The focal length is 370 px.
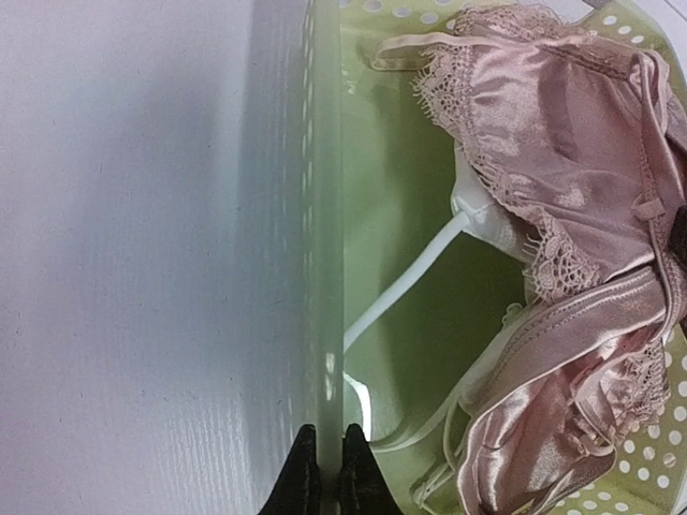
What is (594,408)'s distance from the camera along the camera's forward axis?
134mm

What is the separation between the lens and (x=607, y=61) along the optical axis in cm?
13.6

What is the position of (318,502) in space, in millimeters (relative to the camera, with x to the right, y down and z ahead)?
(-3, 52, 64)

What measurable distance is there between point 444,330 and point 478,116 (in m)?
0.095

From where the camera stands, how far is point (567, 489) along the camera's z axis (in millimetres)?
144

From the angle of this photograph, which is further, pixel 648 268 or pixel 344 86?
pixel 344 86

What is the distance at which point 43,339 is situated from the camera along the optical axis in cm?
12.9

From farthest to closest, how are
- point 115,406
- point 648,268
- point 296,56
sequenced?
point 296,56
point 115,406
point 648,268

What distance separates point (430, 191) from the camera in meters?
0.162

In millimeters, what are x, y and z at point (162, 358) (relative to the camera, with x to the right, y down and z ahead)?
(-73, 46, 141)

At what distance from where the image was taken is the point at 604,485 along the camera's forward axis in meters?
0.147

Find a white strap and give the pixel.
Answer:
[409, 279]

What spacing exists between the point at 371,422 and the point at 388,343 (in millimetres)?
38

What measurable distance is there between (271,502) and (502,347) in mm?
86

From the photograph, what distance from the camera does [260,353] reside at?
14.9 cm

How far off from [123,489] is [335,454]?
13.6cm

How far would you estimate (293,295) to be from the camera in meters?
0.154

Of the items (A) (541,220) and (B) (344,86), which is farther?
(B) (344,86)
